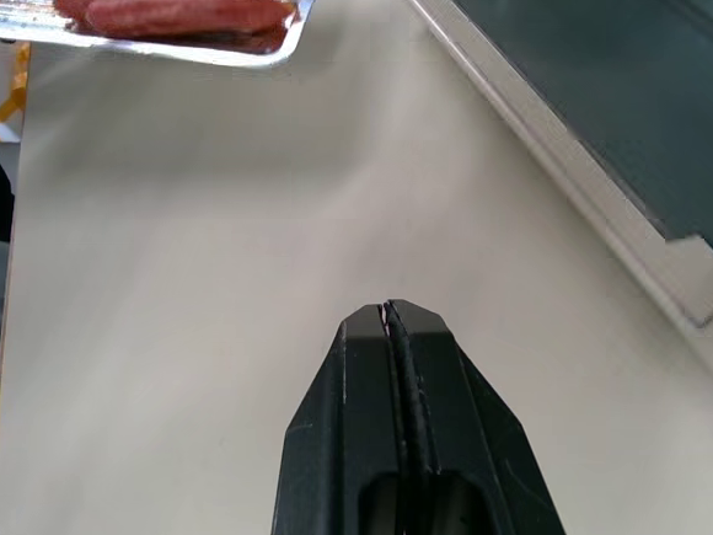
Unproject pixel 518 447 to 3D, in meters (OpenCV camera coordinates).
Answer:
(0.021, 0.023, 0.062)

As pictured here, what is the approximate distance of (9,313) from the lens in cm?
23.5

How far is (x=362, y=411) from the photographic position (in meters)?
0.063

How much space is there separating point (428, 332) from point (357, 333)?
0.011 metres

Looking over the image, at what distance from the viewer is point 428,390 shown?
0.066 metres

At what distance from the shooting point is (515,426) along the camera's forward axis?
0.211 ft

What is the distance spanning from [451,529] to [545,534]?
0.038 ft

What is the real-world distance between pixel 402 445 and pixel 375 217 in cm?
18.1

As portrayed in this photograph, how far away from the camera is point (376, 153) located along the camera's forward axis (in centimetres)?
25.7

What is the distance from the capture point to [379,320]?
84 millimetres

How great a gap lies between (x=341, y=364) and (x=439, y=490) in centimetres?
2.2

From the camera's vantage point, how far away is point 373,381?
0.222 ft

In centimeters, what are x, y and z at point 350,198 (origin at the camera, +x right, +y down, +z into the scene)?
(-0.3, -3.4, 24.4)

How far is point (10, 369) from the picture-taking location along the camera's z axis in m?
0.221

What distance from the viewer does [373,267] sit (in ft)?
0.721

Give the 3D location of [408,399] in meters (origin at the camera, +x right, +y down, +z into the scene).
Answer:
(0.007, 0.018, 0.068)
